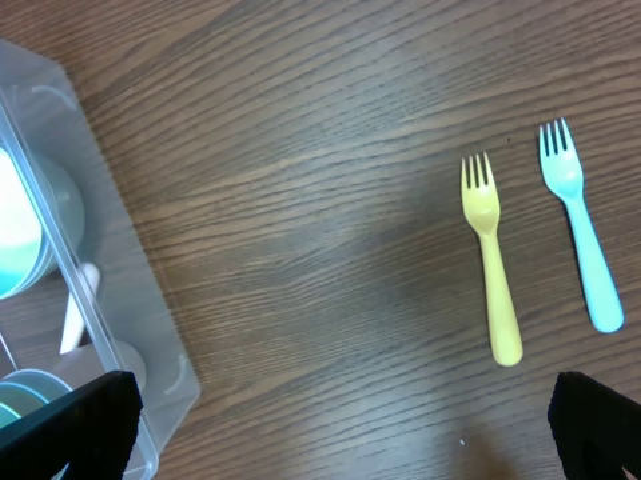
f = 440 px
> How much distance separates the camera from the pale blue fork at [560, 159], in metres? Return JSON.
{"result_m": 0.298}
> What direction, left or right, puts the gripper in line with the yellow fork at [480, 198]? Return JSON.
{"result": "right"}
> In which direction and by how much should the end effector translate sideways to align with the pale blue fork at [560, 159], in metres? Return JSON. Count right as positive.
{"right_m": 0.152}
